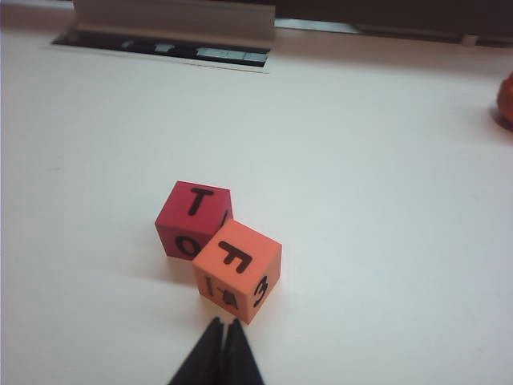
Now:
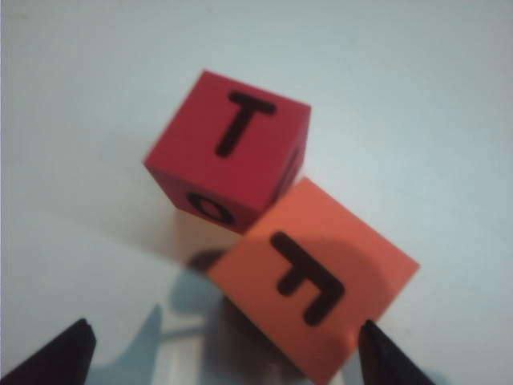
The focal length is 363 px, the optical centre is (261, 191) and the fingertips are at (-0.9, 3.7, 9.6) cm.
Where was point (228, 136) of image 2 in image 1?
[193, 206]
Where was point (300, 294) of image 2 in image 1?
[233, 262]
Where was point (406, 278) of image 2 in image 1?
[277, 250]
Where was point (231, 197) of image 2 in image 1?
[198, 231]
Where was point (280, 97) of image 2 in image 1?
[214, 188]
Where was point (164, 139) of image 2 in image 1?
[163, 211]
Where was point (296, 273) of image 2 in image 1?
[231, 255]
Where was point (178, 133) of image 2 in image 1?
[169, 208]
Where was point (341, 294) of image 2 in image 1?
[251, 260]
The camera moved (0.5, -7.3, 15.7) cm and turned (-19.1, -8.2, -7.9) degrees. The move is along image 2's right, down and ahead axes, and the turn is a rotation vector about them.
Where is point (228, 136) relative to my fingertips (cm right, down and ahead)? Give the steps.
Same point in image 1: (193, 206)
Lens distortion: small
With the camera's turn undone = (193, 206) rotated by (19.1, 8.2, 7.9) degrees = (251, 76)
Disparity in y = 76 − 136 = -60 px
Pixels from centre = 76 − 191 = -115 px
Depth = (focal length × move down − pixels from centre × move ahead) / disparity = (363 × (-7.3) − (-115) × 15.7) / (-60) = (-2649.9 − (-1805.5)) / (-60) = -844.4 / (-60) = 14.1 cm
Right of the camera = (x − centre x) × depth / focal length = (228 − 261) × 14.1 / 363 = -1.3 cm
Down from the camera = (y − centre y) × depth / focal length = (136 − 191) × 14.1 / 363 = -2.1 cm
From the fingertips = (right, down, depth) − fingertips = (-1.3, -2.1, 14.1) − (-0.9, 3.7, 9.6) = (-0.4, -5.8, 4.5) cm
Between the fingers? no
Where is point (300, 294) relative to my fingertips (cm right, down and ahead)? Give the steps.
Same point in image 1: (233, 262)
Lens distortion: small
With the camera's turn undone = (233, 262) rotated by (19.1, 8.2, 7.9) degrees = (284, 139)
Disparity in y = 139 − 294 = -155 px
Pixels from centre = 139 − 191 = -52 px
Depth = (focal length × move down − pixels from centre × move ahead) / disparity = (363 × (-7.3) − (-52) × 15.7) / (-155) = (-2649.9 − (-816.4)) / (-155) = -1833.5 / (-155) = 11.8 cm
Right of the camera = (x − centre x) × depth / focal length = (300 − 261) × 11.8 / 363 = 1.3 cm
Down from the camera = (y − centre y) × depth / focal length = (294 − 191) × 11.8 / 363 = 3.3 cm
From the fingertips = (right, down, depth) − fingertips = (1.3, 3.3, 11.8) − (-0.9, 3.7, 9.6) = (2.2, -0.4, 2.2) cm
Between the fingers? no
